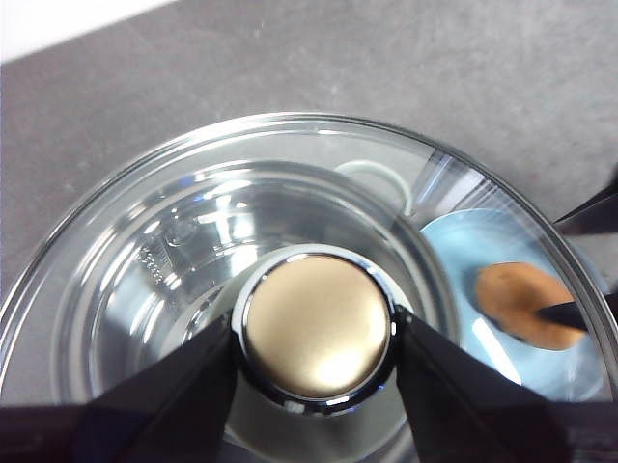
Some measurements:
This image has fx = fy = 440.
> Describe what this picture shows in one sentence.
A clear glass lid with a beige-topped knob is seen from above over a shiny metal pot, with a light blue plate holding an orange-brown item beside it on a grey surface.
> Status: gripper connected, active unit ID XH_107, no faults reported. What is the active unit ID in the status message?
XH_107
> depth of the point at (x=449, y=170)
Give it in cm. Round it.
19
> How far does the plate at (x=454, y=242) lie from the point of view of this shot (cm)? Round it.
46
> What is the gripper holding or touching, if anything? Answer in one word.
Knob
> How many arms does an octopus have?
Eight arms
> How far back from the lens is the spot at (x=521, y=301) (cm)? Round it.
39
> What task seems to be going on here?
Moving a lid on or off a pot
